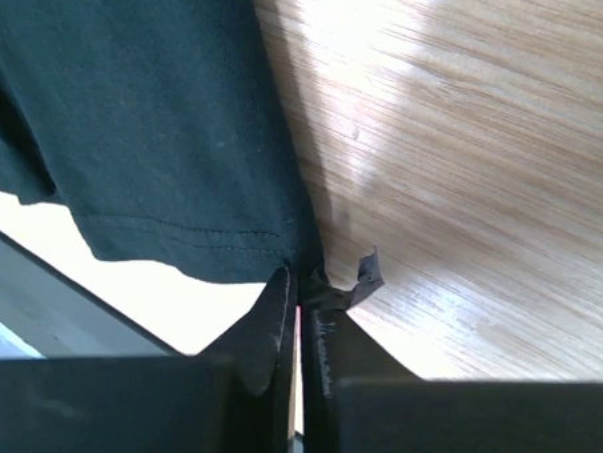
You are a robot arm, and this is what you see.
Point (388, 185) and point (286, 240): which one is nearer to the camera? Point (388, 185)
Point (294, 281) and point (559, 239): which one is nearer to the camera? Point (559, 239)
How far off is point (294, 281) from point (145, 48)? 7.2 centimeters
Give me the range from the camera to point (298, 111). 12.2 centimeters
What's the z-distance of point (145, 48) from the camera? 13.5 centimeters
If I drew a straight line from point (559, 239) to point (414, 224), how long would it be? 3.2 centimeters
